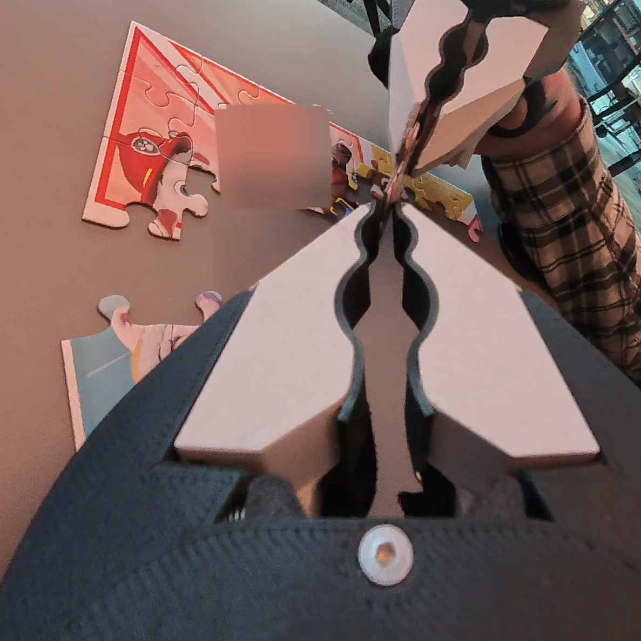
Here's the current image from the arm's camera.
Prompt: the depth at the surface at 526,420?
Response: 67 mm

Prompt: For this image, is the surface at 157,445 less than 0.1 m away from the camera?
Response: Yes

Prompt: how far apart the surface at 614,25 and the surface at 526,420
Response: 3006 mm

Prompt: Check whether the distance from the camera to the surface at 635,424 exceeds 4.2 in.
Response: No

